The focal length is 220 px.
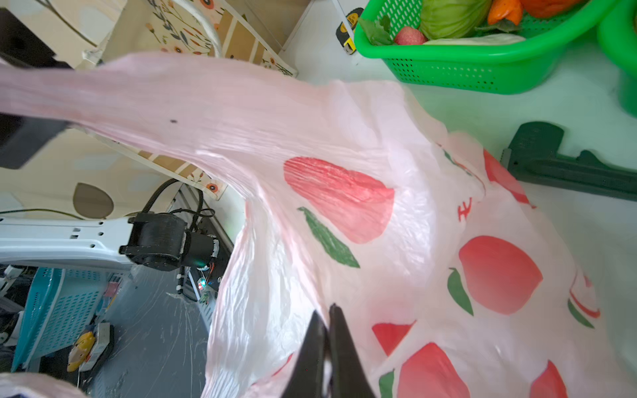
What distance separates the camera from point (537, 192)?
22.9cm

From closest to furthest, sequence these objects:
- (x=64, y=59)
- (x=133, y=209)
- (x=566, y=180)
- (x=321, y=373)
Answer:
(x=321, y=373) → (x=566, y=180) → (x=64, y=59) → (x=133, y=209)

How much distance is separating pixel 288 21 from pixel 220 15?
0.290m

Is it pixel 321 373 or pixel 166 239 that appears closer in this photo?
pixel 321 373

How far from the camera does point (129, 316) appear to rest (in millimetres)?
586

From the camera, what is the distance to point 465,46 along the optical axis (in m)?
0.217

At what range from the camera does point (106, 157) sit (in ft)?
1.806

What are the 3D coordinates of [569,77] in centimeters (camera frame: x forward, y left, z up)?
(24.6, -27.0, 12.1)

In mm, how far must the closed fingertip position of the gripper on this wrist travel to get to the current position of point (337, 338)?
22

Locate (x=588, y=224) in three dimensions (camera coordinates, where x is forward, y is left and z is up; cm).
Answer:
(20.2, -23.8, -2.7)

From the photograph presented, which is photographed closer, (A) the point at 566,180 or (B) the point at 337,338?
(B) the point at 337,338

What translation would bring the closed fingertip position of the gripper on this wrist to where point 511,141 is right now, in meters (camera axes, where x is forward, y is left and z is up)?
(0.163, -0.214, 0.107)

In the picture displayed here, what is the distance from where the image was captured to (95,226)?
1.106 feet

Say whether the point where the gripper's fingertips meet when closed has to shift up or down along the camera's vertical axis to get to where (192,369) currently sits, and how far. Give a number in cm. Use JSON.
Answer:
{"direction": "down", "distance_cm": 24.7}

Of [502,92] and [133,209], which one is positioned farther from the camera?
[133,209]

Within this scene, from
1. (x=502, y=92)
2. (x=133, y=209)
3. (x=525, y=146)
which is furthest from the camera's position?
(x=133, y=209)

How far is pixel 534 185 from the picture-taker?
23.2cm

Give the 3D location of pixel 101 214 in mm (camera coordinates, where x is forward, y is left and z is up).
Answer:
(590, 598, -53)

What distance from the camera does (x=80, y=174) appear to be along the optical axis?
1.748ft

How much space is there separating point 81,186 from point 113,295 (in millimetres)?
339

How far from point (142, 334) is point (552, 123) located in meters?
0.829

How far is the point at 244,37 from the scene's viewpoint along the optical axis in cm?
46.2

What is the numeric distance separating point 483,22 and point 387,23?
12.7 centimetres

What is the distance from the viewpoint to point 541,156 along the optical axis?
22.2 centimetres

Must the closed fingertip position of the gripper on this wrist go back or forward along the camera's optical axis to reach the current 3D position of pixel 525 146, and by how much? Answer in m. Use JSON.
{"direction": "forward", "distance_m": 0.137}

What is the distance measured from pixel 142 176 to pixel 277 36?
0.533 m

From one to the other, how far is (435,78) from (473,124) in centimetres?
7.9
